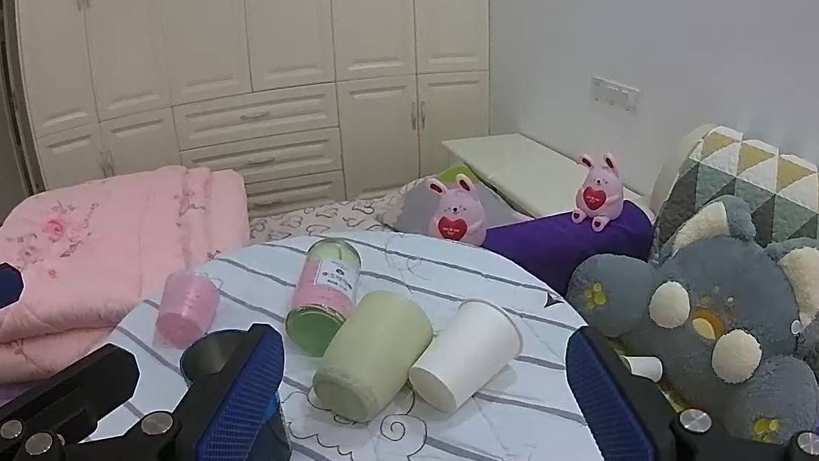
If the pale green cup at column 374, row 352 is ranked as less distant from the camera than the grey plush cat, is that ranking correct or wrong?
Correct.
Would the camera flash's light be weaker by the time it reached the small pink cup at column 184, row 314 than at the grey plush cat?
No.
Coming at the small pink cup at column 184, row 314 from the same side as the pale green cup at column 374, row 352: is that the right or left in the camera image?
Right.
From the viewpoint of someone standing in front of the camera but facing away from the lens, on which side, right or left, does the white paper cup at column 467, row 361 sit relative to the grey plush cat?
Left.
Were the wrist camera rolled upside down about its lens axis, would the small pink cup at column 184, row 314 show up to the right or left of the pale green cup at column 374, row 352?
Right.
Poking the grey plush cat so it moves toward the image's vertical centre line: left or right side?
Right.
